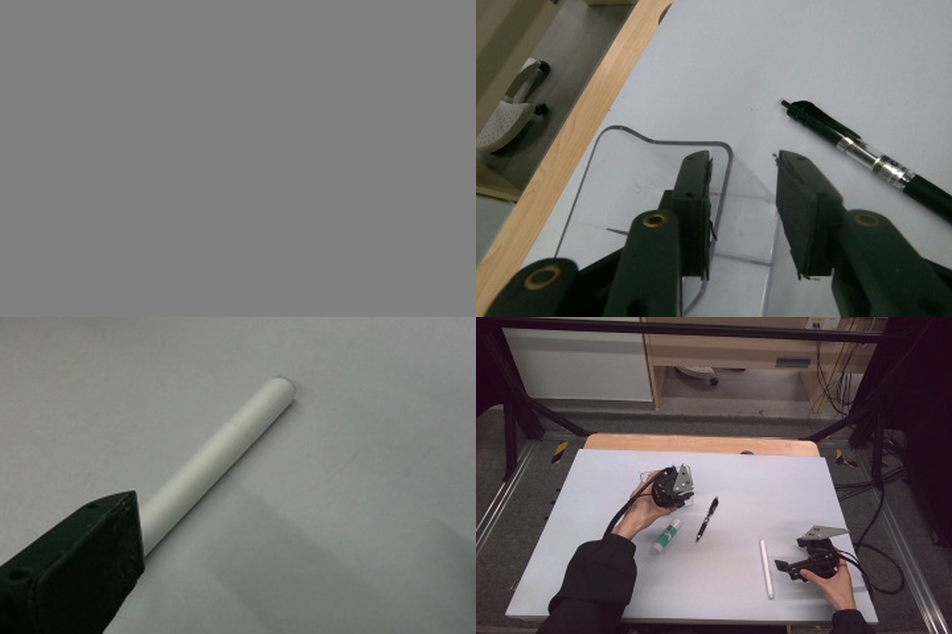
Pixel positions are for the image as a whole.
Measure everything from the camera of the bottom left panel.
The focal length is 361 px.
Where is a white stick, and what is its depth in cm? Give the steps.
Pixel: (216, 456)
Edge pixels: (198, 449), (224, 475)
Size in the image = sqrt((224 - 198)**2 + (475 - 449)**2) = 37 px
Physical size ~ 1.4 cm
Depth = focal length * physical size / size in the image = 361 * 1.4 / 37 = 13.7 cm
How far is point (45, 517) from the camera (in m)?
0.140
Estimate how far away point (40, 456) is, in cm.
15.6
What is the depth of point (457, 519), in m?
0.114
